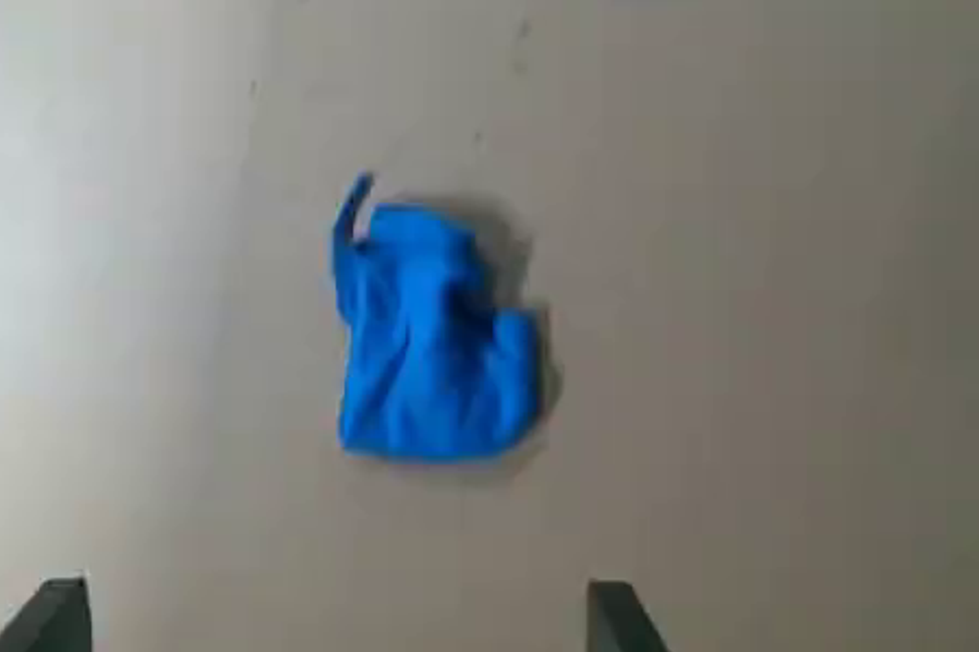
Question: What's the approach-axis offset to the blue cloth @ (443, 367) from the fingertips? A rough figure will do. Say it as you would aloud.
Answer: Thirty-one centimetres

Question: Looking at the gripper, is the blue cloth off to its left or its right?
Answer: Right

